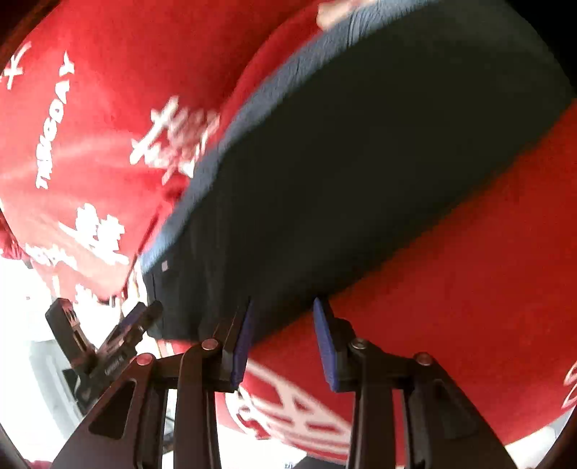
camera-to-point [360, 64] distance ... 4.1 in
camera-to-point [278, 158] distance ... 6.0 in
camera-to-point [363, 121] distance ... 4.4 in
camera-to-point [408, 99] distance ... 3.6 in
camera-to-point [266, 191] distance ... 6.3 in
camera-to-point [434, 311] distance ... 3.9 in
estimated depth of point [166, 239] ... 12.1 in
